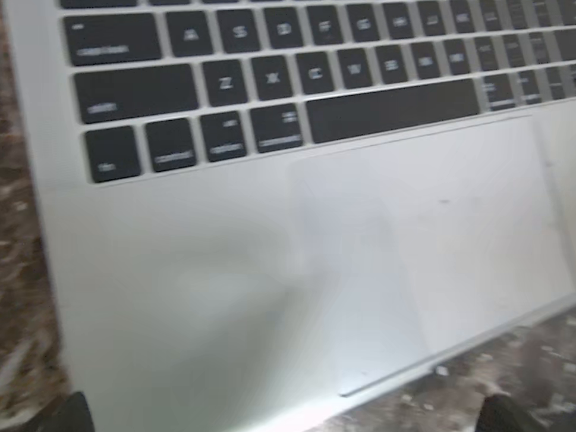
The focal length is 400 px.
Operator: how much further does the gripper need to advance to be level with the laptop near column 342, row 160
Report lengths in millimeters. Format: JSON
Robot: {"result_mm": 86}
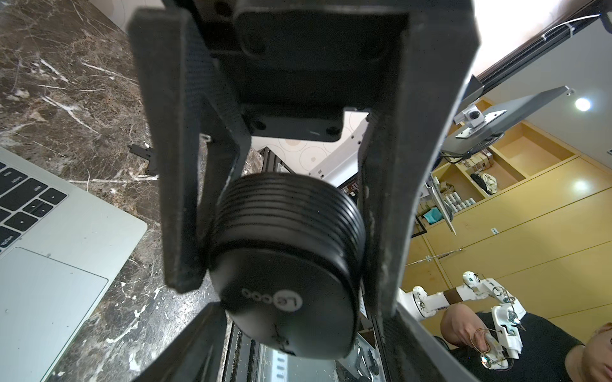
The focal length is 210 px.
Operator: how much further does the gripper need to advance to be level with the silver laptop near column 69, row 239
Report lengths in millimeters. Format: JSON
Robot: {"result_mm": 134}
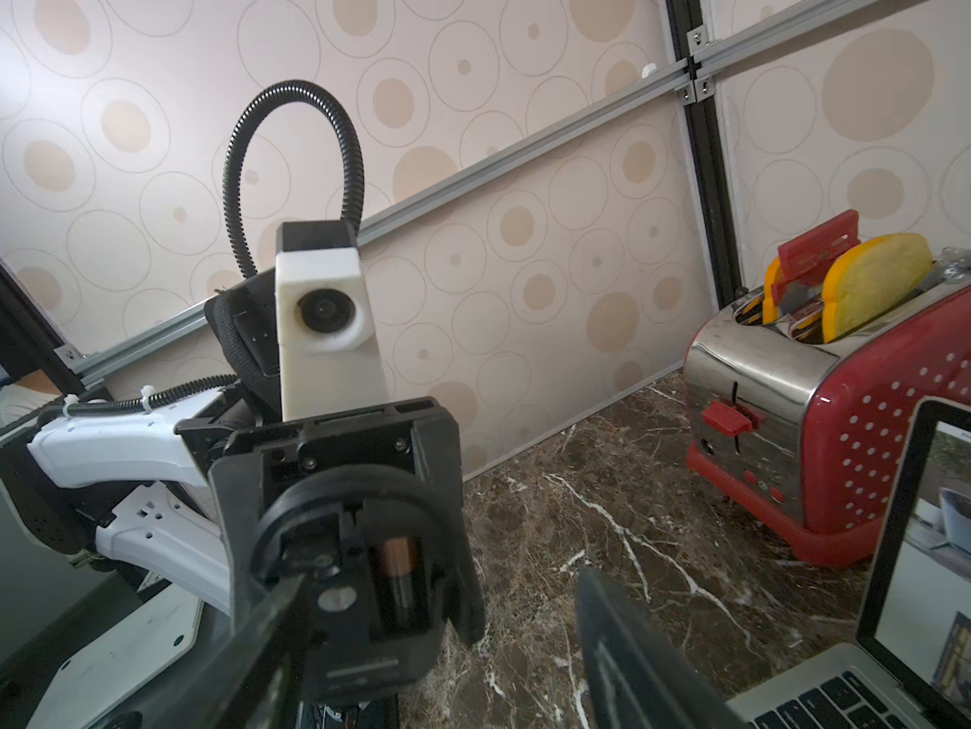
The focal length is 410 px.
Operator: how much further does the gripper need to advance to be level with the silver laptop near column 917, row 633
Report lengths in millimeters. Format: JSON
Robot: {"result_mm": 113}
